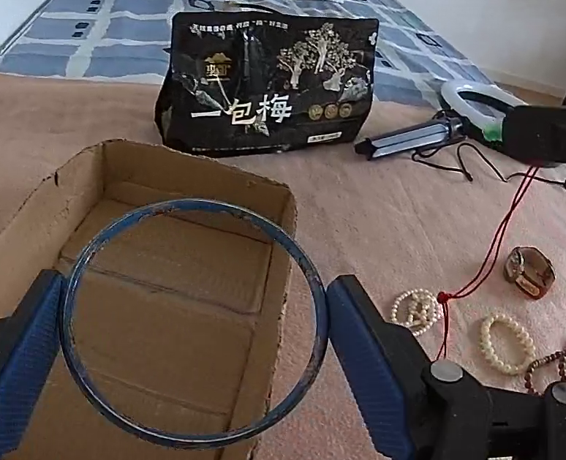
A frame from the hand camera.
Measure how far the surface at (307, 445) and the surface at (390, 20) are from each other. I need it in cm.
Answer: Approx. 113.9 cm
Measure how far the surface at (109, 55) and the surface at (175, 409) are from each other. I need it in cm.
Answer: Approx. 54.8 cm
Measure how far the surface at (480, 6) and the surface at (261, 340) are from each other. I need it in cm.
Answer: Approx. 189.7 cm
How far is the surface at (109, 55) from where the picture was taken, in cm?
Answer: Approx. 60.3 cm
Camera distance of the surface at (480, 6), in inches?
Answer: Approx. 64.3 in
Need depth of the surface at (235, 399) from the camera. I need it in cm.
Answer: Approx. 26.7 cm
